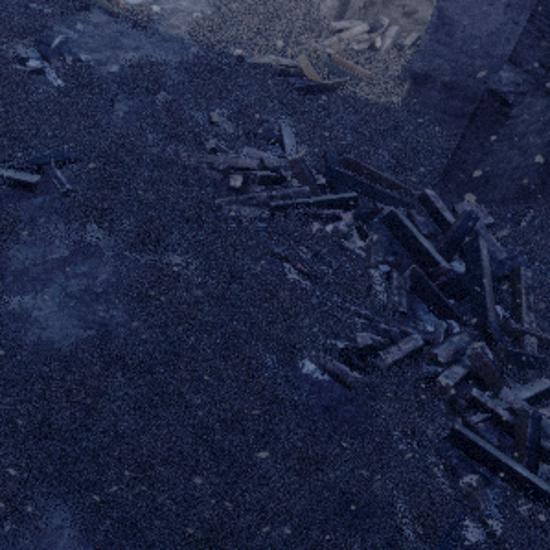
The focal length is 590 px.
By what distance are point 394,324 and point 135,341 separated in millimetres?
3250

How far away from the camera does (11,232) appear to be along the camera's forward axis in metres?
7.43

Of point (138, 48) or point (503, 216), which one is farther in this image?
point (138, 48)

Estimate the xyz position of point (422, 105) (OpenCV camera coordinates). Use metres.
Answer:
(2.96, -3.46, 12.61)

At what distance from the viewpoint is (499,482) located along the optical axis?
20.2 ft

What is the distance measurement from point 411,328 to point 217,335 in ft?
8.58

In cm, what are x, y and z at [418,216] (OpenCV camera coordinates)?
(210, -86, 910)

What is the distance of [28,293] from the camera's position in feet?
22.1

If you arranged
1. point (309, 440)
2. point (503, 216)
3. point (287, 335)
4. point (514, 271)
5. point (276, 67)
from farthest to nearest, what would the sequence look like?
point (276, 67)
point (503, 216)
point (514, 271)
point (287, 335)
point (309, 440)

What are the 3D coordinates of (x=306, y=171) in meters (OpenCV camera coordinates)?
(0.43, -1.54, 9.02)

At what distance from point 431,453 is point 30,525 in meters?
3.96

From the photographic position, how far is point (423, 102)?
1256 cm

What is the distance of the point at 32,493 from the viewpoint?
4818mm

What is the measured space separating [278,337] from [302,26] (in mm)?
10801

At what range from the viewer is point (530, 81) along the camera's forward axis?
850 cm

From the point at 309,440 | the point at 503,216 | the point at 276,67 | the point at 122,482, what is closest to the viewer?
the point at 122,482

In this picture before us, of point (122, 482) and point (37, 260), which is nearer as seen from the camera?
point (122, 482)

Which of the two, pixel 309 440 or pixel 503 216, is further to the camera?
pixel 503 216

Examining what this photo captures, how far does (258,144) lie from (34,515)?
275 inches

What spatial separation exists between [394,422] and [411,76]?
8410 millimetres

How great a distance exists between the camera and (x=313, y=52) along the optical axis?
44.0 feet

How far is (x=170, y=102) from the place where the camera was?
10117mm

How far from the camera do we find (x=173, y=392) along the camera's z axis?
5.71 meters
